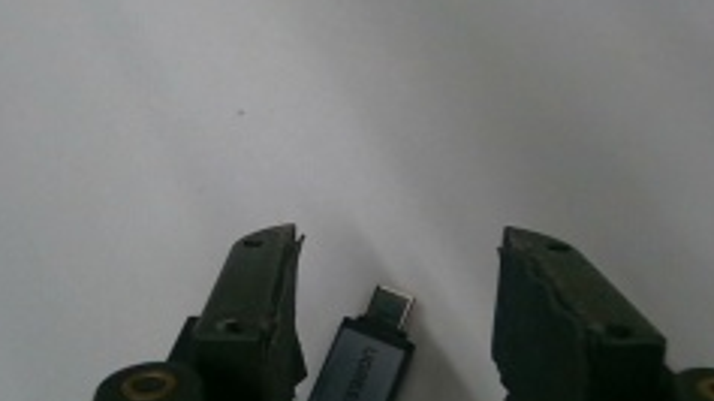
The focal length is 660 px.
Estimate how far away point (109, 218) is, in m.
0.141
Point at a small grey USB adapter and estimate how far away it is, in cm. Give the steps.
Location: (369, 360)
Opposite edges: (335, 344), (405, 373)
Size in pixels = √((405 − 335)² + (373 − 344)²) = 76 px
Physical size ≈ 1.4 cm
Depth = focal length × physical size ÷ size in pixels = 660 × 1.4 ÷ 76 = 12.2 cm
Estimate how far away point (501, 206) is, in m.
0.134
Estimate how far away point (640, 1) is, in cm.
14.6
